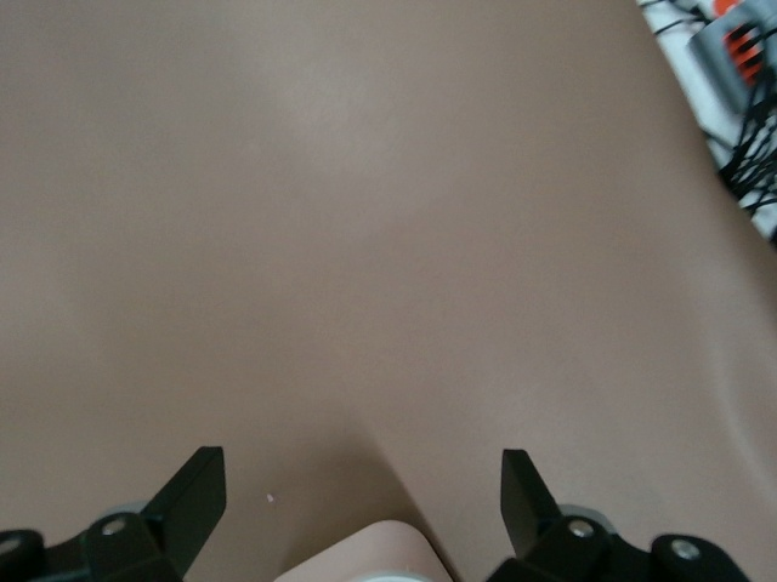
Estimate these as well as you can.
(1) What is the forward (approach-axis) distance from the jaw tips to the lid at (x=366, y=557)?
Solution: ~22.3 centimetres
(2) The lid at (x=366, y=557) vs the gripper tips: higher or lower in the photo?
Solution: lower
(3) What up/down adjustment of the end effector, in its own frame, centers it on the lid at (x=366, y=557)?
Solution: 18.3 centimetres down
